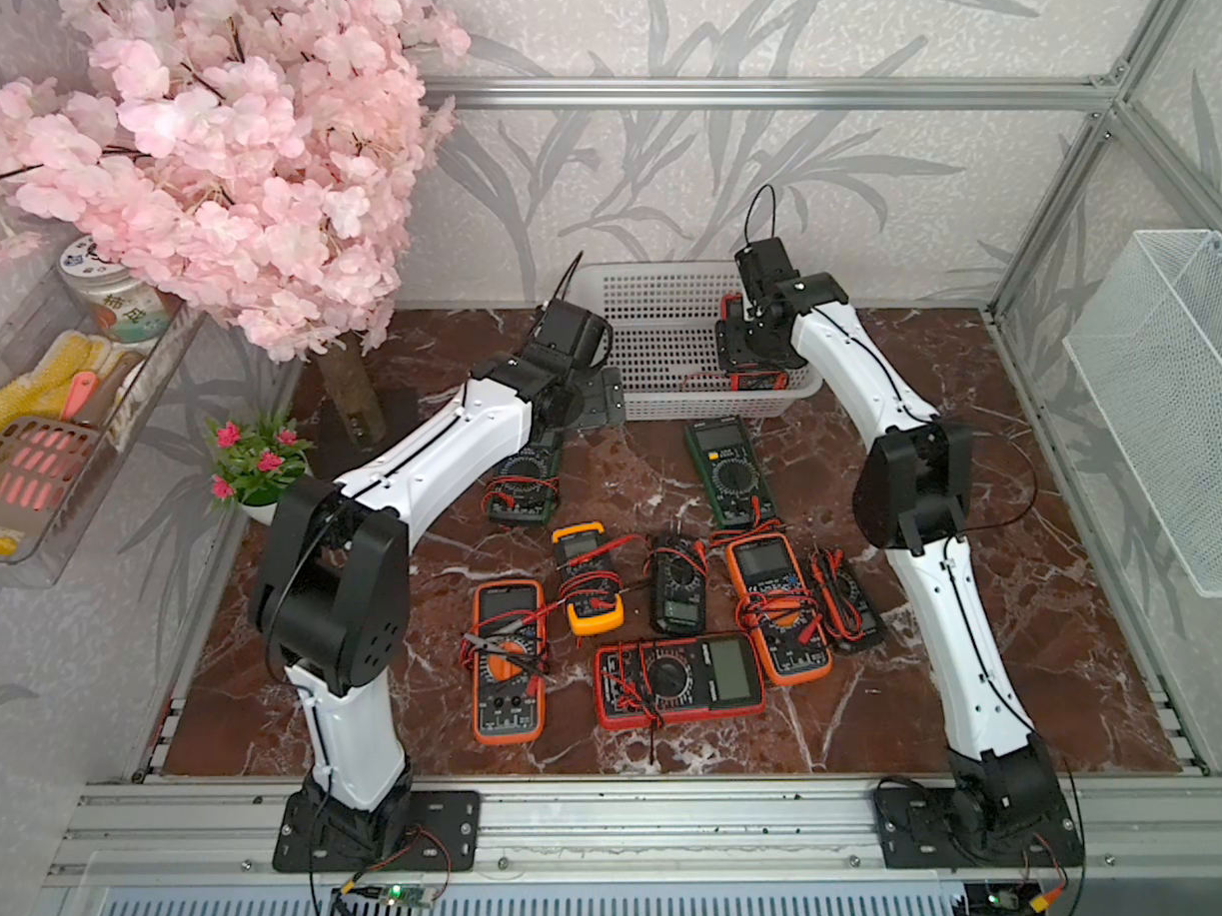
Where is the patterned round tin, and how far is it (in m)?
(141, 315), 0.737 m
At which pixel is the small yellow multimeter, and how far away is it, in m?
(598, 607), 0.857 m
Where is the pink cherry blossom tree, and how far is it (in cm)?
(243, 127), 53.3 cm
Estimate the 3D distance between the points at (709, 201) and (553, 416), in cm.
59.1
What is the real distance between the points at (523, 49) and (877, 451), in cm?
66.0
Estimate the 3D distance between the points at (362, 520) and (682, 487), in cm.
58.0
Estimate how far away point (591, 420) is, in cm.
83.7
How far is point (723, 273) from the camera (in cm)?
114.9
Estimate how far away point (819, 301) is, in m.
0.804
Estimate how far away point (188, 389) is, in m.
0.969
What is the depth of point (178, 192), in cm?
62.3
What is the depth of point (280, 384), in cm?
119.9
